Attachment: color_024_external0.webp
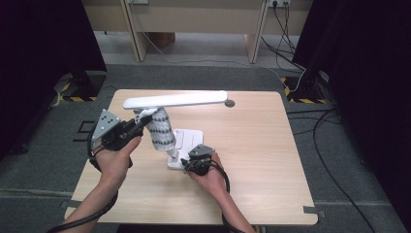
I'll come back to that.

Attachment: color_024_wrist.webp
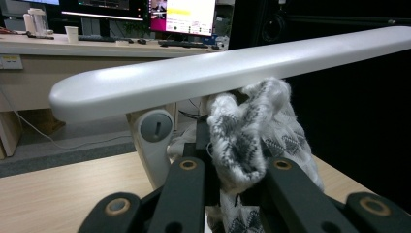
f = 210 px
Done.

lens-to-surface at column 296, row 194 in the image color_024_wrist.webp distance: 5.7 centimeters
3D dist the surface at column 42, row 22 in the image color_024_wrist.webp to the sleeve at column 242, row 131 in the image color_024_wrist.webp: 180.5 centimeters
